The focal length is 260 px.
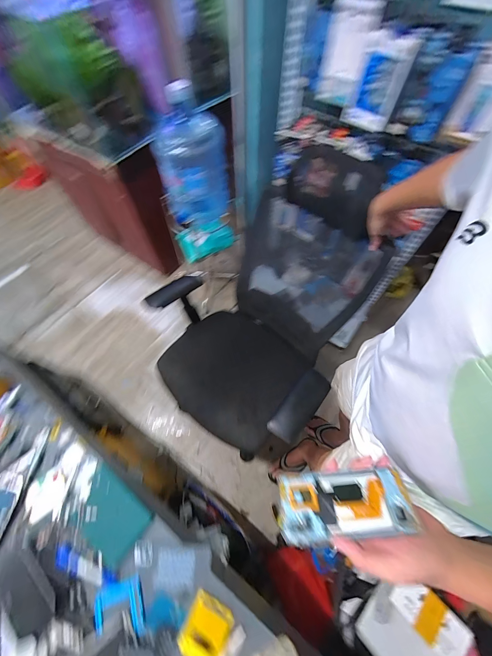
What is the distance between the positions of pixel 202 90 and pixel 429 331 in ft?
5.492

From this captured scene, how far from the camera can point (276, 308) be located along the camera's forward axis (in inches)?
51.18

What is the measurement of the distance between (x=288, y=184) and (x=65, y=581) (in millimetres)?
1147

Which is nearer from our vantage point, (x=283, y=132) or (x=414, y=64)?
(x=414, y=64)

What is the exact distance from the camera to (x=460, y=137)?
0.764 meters

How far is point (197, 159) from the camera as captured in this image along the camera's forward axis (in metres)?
0.968

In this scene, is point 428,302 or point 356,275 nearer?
point 428,302

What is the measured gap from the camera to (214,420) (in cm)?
94.0

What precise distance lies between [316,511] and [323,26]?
4.114ft

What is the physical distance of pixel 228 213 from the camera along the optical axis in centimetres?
126.5

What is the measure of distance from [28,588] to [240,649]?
1.339 feet

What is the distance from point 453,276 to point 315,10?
105.9 cm

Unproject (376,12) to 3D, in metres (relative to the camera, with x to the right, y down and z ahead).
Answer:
(0.357, -0.865, 0.718)

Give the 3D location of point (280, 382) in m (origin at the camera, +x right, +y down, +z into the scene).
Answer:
(0.133, 0.213, 1.025)

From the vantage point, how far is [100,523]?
0.541m

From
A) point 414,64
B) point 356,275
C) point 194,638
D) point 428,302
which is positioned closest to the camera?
point 428,302

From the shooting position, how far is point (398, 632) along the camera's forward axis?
2.136ft

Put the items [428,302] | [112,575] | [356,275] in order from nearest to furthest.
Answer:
[428,302], [112,575], [356,275]

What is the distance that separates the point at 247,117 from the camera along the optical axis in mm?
1111

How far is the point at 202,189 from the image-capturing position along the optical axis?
1.069m

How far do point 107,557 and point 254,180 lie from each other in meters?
1.574

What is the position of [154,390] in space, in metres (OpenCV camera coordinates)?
(-0.484, 0.328, 1.382)
